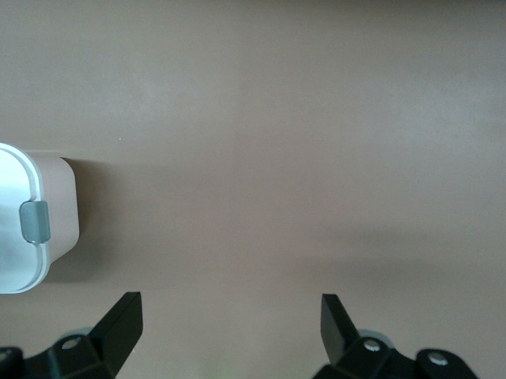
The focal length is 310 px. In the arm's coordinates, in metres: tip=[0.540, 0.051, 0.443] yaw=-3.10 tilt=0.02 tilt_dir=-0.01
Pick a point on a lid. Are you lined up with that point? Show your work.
Lid: at (25, 234)
Spot straight below the gripper: (252, 195)
Error right in the image ≈ -0.327 m
Error up in the image ≈ -0.031 m
Image right, in the arm's axes = (cos(yaw), sin(yaw)) = (cos(-3.10), sin(-3.10)) = (-0.999, -0.042)
Image up, in the arm's axes = (-sin(yaw), cos(yaw)) = (0.042, -0.999)
Move = error right × image right + error up × image up = -0.327 × (-0.999, -0.042) + (-0.031) × (0.042, -0.999) = (0.325, 0.045) m
Goal = tip + move = (0.540, 0.051) + (0.325, 0.045) = (0.865, 0.096) m
Distance to move = √(0.325² + 0.045²) = 0.328 m
Lined up (within 0.02 m)? 0.328 ≥ 0.02, so no
